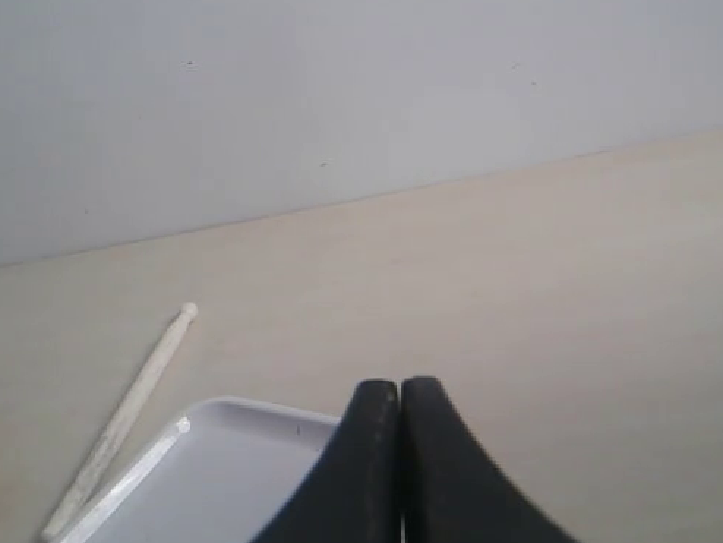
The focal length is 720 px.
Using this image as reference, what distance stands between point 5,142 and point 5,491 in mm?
353

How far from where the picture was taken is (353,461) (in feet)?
0.30

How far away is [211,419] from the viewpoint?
0.46 metres

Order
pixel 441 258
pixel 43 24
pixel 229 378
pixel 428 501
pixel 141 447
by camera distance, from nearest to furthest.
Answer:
pixel 428 501 < pixel 141 447 < pixel 229 378 < pixel 441 258 < pixel 43 24

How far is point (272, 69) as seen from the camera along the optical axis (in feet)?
2.06

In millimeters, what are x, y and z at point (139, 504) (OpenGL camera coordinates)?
(-122, -128, -413)

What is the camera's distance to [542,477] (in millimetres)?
362

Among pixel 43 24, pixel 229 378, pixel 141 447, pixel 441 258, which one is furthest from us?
pixel 43 24

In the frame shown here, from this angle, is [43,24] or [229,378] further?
[43,24]

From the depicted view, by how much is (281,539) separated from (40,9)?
25.30 inches

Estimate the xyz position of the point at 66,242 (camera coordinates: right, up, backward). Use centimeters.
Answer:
(-29.5, 3.0, -73.7)

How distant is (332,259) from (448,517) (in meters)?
0.53

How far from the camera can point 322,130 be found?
0.66 meters

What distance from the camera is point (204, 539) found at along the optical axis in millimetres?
381

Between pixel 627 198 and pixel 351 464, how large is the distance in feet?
1.78

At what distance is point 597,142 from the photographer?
656 millimetres

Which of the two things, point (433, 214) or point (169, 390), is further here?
point (433, 214)

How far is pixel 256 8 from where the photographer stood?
59.9 cm

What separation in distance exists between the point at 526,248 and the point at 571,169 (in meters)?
0.14

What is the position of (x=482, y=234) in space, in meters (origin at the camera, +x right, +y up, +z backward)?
(0.099, 0.030, -0.584)

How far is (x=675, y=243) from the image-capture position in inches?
19.99

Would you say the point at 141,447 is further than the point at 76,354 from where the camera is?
No

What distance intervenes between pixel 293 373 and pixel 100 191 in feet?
1.09
